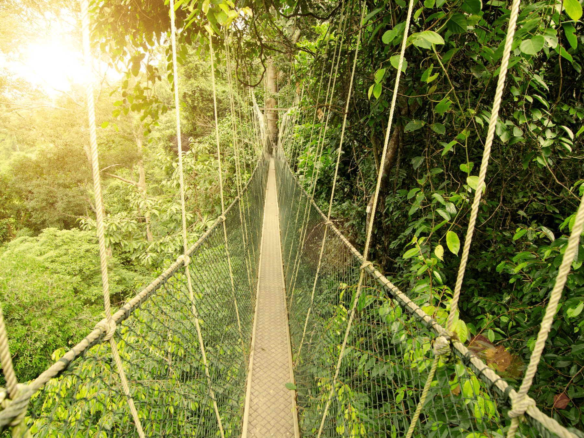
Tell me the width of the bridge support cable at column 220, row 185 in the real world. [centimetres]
1.7 centimetres

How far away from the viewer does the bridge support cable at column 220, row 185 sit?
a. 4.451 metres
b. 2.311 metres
b. 2.311 metres

